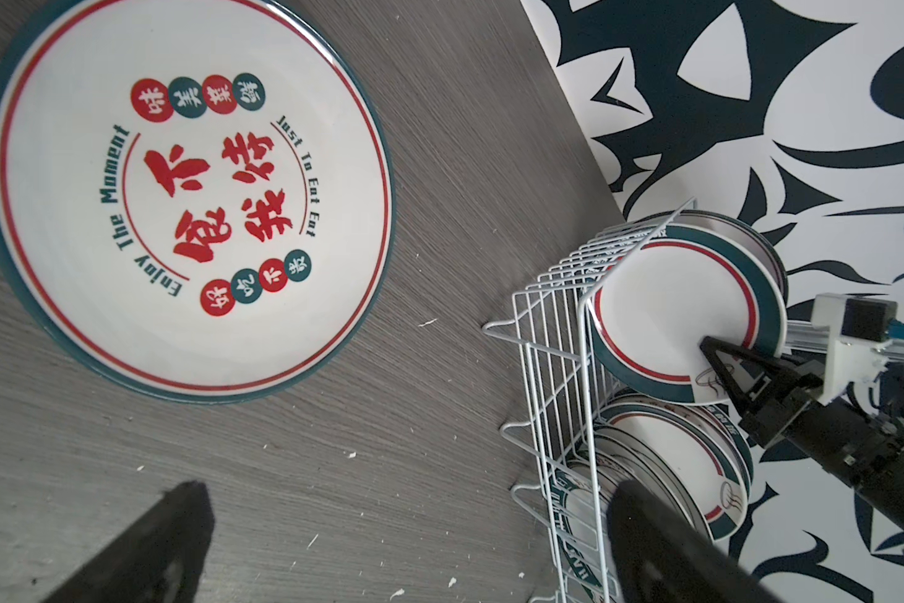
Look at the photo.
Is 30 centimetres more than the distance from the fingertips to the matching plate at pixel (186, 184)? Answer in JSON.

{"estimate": true}

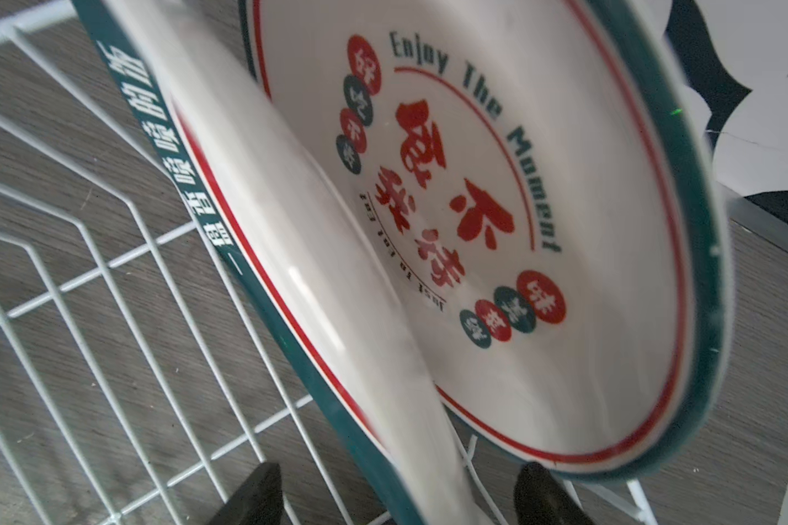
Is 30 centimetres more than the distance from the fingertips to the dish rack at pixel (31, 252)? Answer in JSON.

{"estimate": true}

